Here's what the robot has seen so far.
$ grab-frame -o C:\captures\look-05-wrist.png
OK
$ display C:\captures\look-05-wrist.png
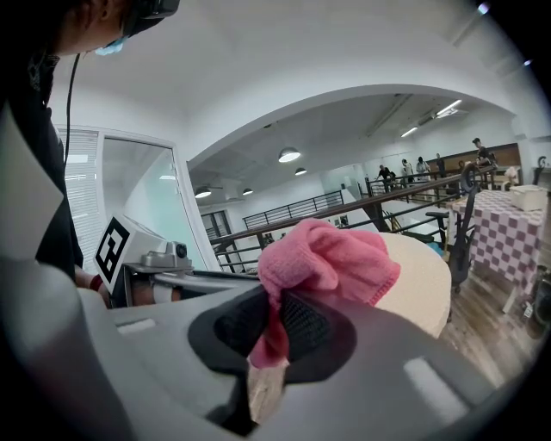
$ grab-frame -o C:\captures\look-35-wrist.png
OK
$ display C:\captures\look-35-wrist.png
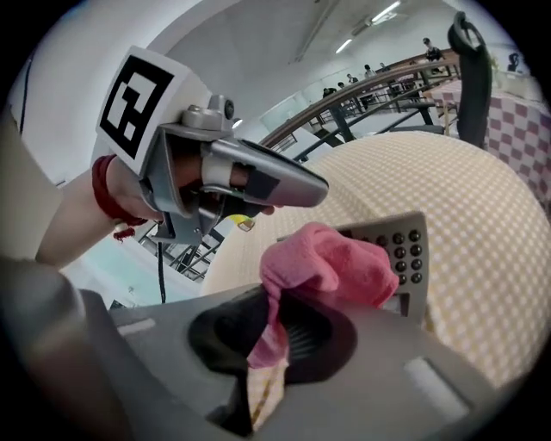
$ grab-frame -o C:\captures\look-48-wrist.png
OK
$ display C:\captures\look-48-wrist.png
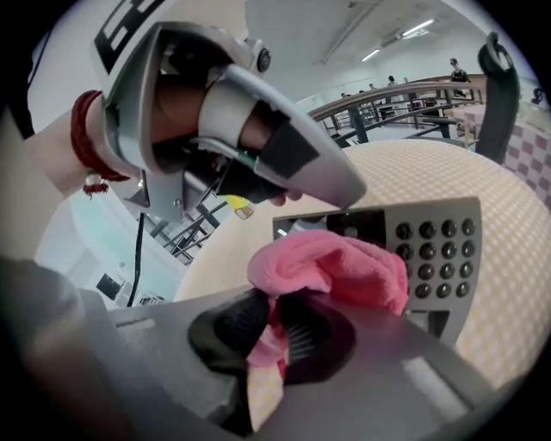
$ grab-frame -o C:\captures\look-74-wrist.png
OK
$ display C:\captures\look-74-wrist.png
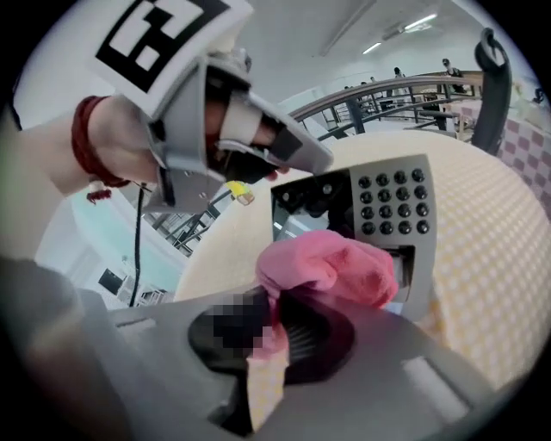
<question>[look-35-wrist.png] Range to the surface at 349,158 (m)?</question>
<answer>About 0.44 meters</answer>
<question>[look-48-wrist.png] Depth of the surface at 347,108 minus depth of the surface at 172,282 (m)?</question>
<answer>About -0.68 meters</answer>
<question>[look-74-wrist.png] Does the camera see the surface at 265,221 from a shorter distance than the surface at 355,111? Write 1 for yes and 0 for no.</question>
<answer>1</answer>
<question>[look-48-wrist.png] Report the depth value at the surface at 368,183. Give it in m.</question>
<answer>About 0.27 meters</answer>
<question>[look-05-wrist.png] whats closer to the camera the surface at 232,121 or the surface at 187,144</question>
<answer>The surface at 232,121</answer>
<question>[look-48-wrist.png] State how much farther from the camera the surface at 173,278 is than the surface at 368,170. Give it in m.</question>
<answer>About 1.00 meters</answer>
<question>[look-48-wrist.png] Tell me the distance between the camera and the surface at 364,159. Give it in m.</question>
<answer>About 0.38 meters</answer>
